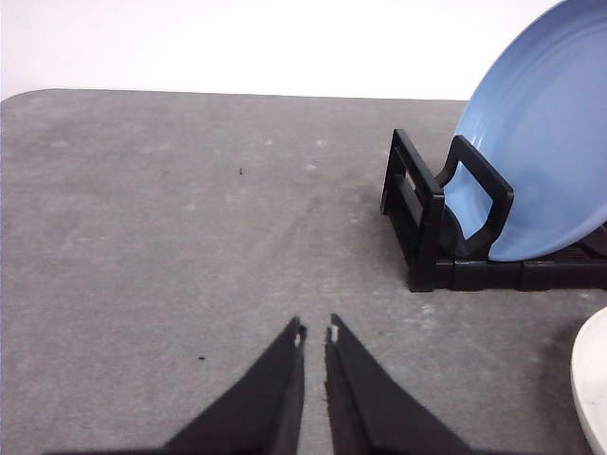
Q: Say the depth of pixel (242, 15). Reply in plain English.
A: The range from the camera to pixel (242, 15) is 646 millimeters.
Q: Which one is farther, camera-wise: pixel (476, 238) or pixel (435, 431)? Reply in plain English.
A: Between pixel (435, 431) and pixel (476, 238), the one that lies farther from the camera is pixel (476, 238).
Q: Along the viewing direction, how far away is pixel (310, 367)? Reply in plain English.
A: Along the camera's viewing axis, pixel (310, 367) is 252 millimeters out.
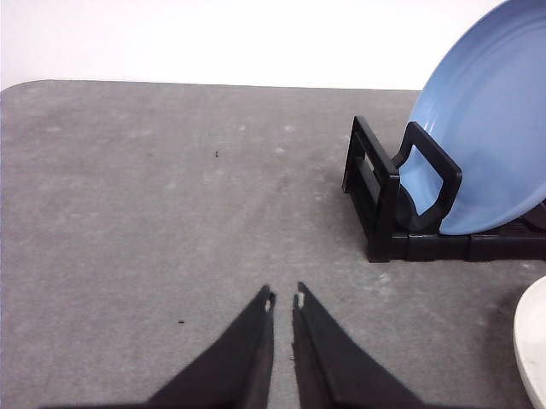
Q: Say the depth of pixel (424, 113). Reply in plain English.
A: The range from the camera to pixel (424, 113) is 399 millimeters.
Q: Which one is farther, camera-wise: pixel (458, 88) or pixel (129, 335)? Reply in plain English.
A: Between pixel (129, 335) and pixel (458, 88), the one that lies farther from the camera is pixel (458, 88).
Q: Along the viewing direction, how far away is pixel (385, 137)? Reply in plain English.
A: Along the camera's viewing axis, pixel (385, 137) is 537 millimeters out.
